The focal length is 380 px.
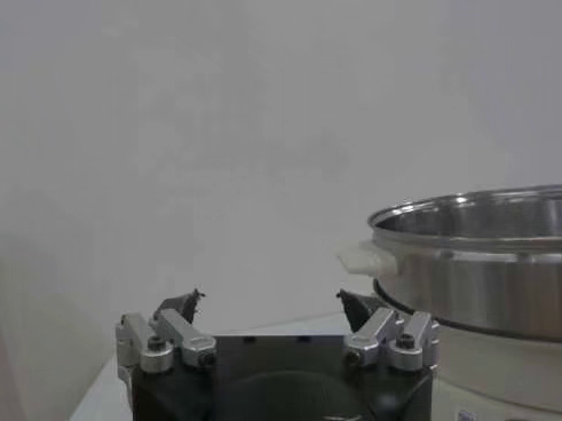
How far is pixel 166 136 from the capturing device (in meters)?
0.616

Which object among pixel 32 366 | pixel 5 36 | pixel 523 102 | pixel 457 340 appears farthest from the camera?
pixel 523 102

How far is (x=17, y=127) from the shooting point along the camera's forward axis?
56.6 centimetres

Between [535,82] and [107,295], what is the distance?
2.792ft

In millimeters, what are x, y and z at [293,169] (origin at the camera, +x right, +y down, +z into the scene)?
(21, -71, 667)

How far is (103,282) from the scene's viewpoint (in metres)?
0.627

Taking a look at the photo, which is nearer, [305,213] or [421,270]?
[421,270]

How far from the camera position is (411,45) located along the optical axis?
2.184 ft

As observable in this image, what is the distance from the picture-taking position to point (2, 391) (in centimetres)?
61.1

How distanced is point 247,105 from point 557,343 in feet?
1.681

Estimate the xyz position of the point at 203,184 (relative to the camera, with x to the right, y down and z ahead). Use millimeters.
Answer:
(-135, -44, 640)

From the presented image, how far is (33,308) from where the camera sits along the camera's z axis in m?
0.609

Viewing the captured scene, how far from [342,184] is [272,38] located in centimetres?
27.6

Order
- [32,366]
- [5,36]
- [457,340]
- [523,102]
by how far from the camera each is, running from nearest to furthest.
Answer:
[457,340] < [5,36] < [32,366] < [523,102]

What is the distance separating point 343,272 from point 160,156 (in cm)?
39.3

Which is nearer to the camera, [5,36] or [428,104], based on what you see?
[5,36]

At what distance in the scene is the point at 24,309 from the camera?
23.86 inches

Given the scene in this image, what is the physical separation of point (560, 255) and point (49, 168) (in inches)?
25.86

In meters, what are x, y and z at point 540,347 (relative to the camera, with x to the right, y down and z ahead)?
(0.186, 0.098, 0.284)

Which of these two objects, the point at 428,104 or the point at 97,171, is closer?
the point at 97,171

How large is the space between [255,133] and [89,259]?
0.356 metres

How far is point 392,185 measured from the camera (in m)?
0.703

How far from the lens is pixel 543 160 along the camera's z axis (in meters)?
0.741
